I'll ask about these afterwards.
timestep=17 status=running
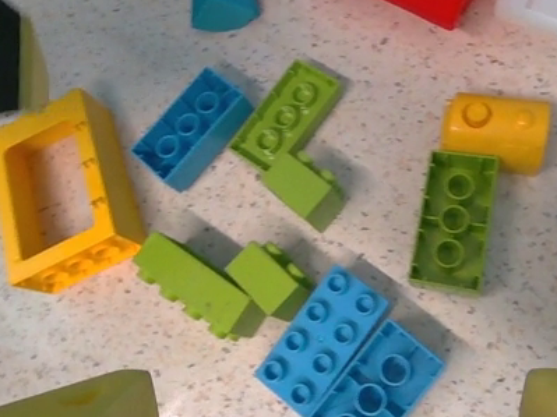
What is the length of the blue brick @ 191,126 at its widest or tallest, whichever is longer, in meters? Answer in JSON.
{"result_m": 0.065}
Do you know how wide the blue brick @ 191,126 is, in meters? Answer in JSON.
{"result_m": 0.038}
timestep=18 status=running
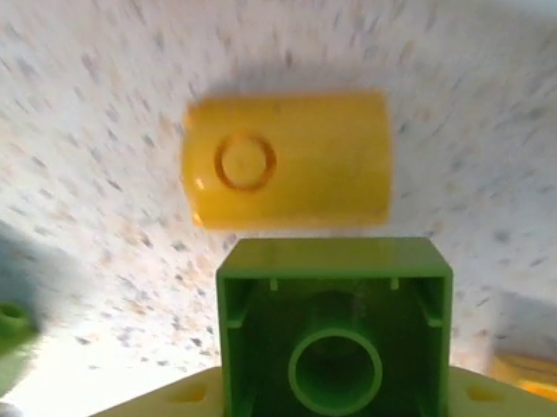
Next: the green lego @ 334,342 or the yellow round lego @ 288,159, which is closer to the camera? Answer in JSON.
{"result": "green lego"}
